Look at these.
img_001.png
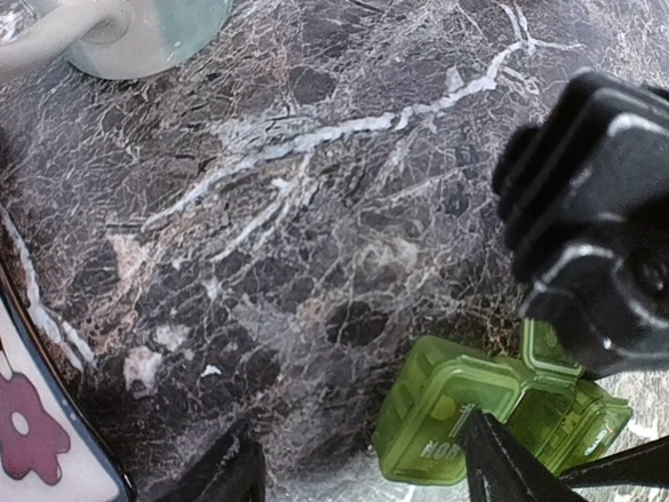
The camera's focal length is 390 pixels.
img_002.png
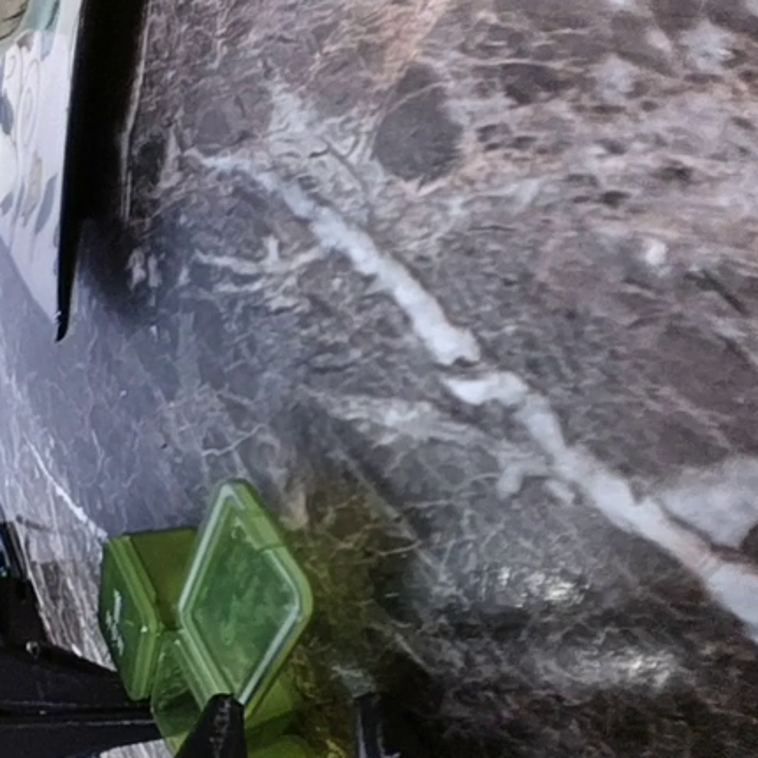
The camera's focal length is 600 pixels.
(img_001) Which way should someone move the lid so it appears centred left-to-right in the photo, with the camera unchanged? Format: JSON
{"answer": "left"}
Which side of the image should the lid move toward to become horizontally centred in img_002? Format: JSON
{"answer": "right"}
